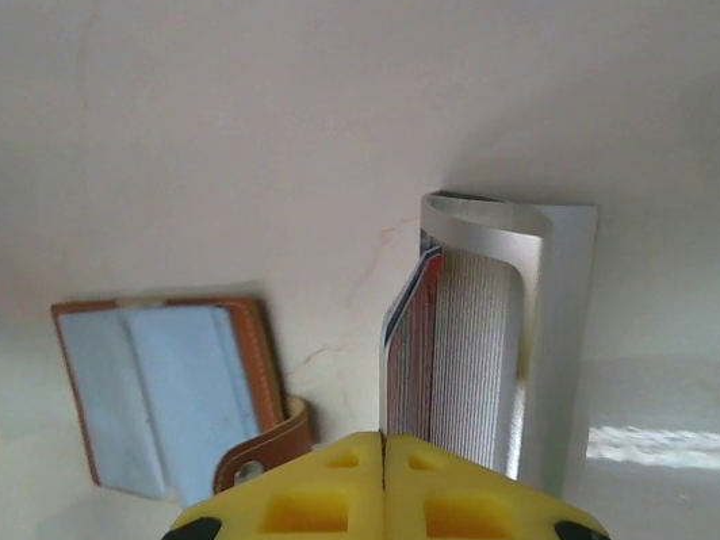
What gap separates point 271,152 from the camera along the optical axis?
18.5 cm

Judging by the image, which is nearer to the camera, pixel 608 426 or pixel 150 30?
pixel 608 426

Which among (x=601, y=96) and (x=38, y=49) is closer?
(x=601, y=96)

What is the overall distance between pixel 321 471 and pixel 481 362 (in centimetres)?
7.1

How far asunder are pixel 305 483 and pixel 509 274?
2.99 inches

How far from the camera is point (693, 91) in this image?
0.367 feet

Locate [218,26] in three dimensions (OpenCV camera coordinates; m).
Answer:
(-0.049, -0.085, 0.185)

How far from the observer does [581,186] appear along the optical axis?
12.9 cm

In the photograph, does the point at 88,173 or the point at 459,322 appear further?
the point at 88,173

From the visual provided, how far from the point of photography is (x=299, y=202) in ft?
0.60

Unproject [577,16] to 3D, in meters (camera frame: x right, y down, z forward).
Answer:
(0.051, -0.059, 0.121)

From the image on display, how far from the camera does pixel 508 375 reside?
13.2 cm

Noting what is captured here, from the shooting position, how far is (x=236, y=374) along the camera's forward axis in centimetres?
20.9

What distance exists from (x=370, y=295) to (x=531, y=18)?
0.09 metres

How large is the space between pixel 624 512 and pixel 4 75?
13.06 inches

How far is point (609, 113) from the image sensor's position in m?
0.12

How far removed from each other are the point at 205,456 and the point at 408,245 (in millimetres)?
142

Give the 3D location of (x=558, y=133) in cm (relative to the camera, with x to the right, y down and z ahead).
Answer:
(4.9, -3.4, 13.0)

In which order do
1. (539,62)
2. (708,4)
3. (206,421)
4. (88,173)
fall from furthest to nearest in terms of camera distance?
(88,173) → (206,421) → (539,62) → (708,4)

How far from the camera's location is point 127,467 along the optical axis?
0.926 feet

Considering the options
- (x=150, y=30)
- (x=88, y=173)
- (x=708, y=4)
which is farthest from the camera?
(x=88, y=173)

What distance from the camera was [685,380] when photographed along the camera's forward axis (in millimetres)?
126

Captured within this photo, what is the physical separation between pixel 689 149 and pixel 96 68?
0.23 meters
